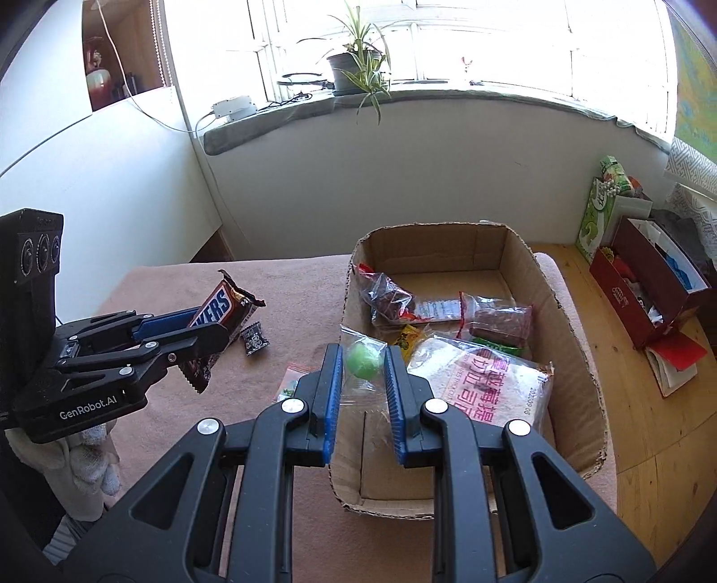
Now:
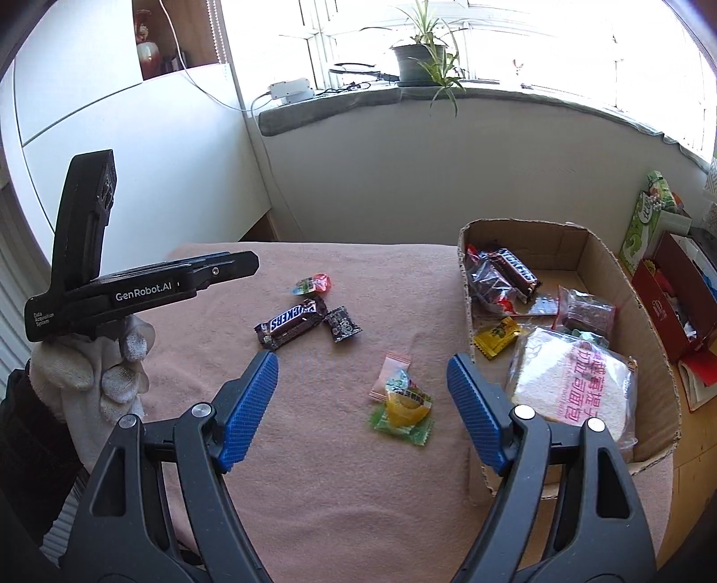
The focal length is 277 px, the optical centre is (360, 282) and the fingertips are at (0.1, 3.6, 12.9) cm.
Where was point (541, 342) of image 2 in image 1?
[432, 350]
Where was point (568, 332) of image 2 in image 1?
[470, 339]
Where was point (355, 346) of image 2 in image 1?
[265, 359]
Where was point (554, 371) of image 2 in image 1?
[440, 381]
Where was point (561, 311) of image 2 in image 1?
[466, 318]
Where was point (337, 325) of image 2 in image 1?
[250, 339]
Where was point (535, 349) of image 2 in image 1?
[423, 358]
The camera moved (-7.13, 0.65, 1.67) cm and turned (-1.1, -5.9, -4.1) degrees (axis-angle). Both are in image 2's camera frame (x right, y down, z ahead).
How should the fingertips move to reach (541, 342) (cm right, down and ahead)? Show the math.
In image 1: (432, 350)
Lens distortion: too large to triangulate
Depth ≈ 17.9 cm
Right of the camera ≈ 14.2 cm
Down from the camera ≈ 4.7 cm
Offset = (right, down, depth) - fingertips = (14.2, 4.7, 17.9) - (0.1, 3.6, 12.9) = (14.1, 1.1, 5.0) cm
Would closing now pinch that exact spot? no
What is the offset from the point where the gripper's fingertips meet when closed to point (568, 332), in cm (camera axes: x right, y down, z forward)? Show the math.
In image 1: (470, 339)
Lens distortion: too large to triangulate
Depth ≈ 19.2 cm
Right of the camera ≈ 18.6 cm
Down from the camera ≈ 4.4 cm
Offset = (right, down, depth) - fingertips = (18.6, 4.4, 19.2) - (0.1, 3.6, 12.9) = (18.5, 0.8, 6.3) cm
Would closing now pinch that exact spot? no
